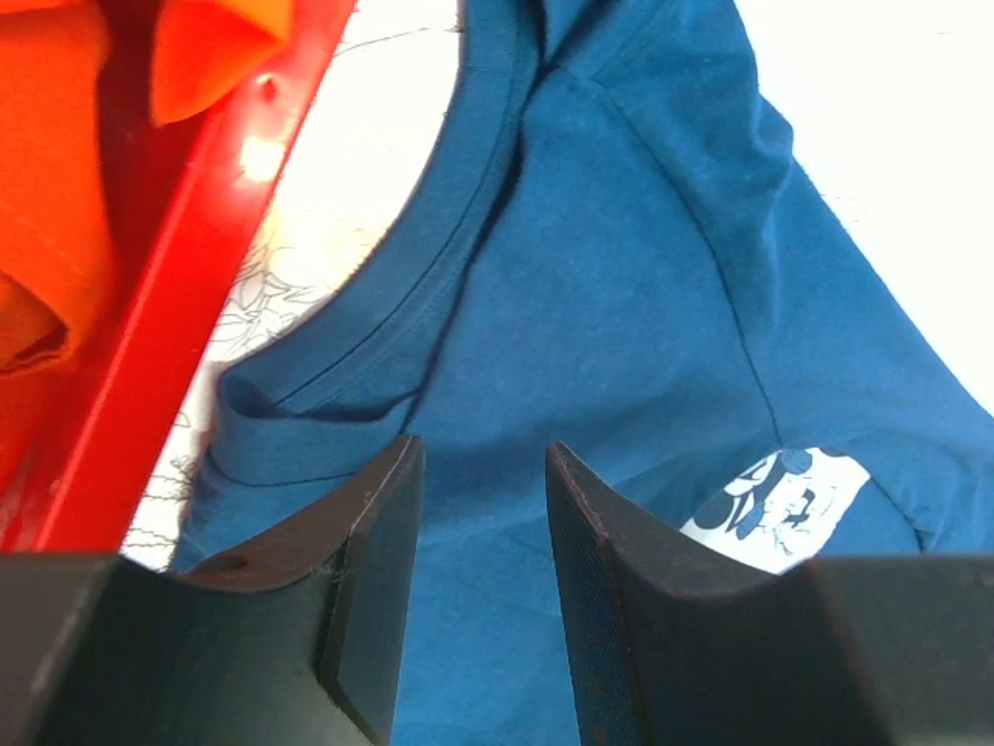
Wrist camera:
The lateral correction needed for the navy cloth at <615, 272> is to the right.
The approach depth from the fingertips to the navy cloth at <615, 272> is about four inches.
The Euclidean distance from the gripper fingertips to the red tray at <191, 185> is three inches.
